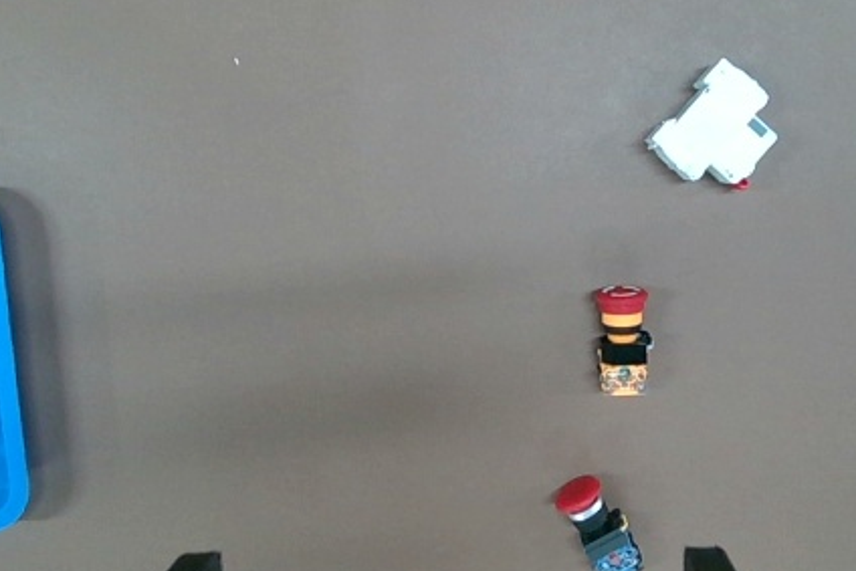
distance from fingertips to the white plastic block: 438 millimetres
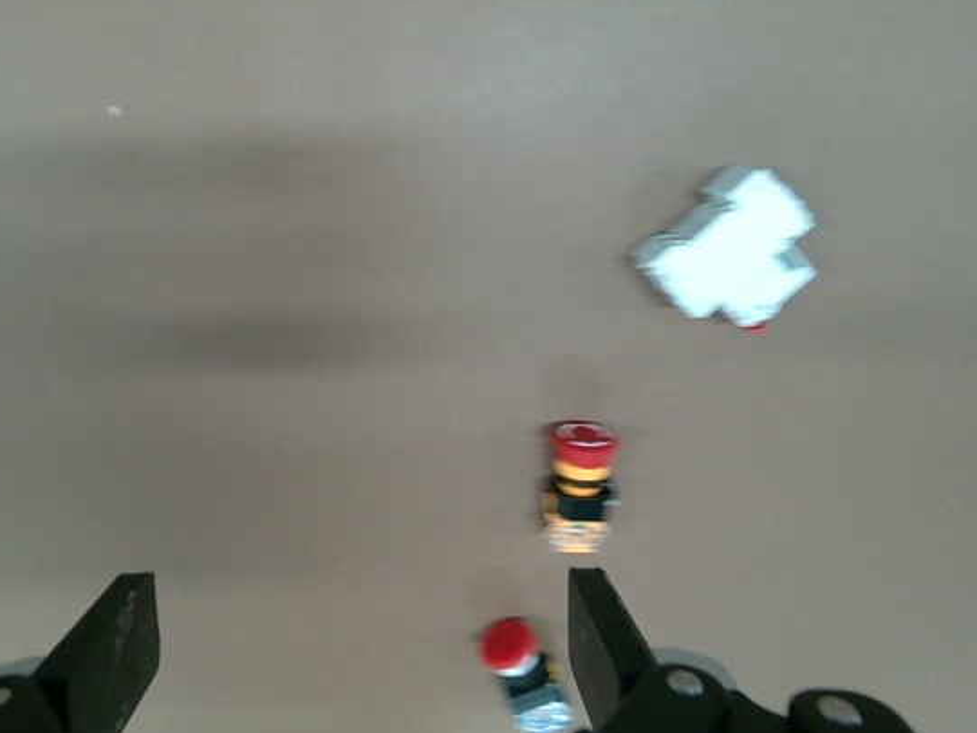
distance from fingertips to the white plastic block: 296 millimetres
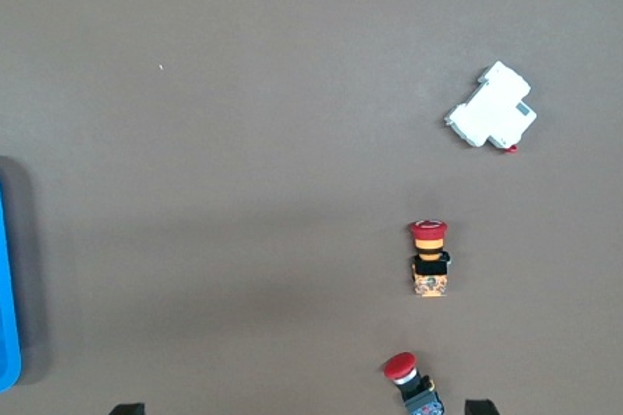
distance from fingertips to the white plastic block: 436 millimetres
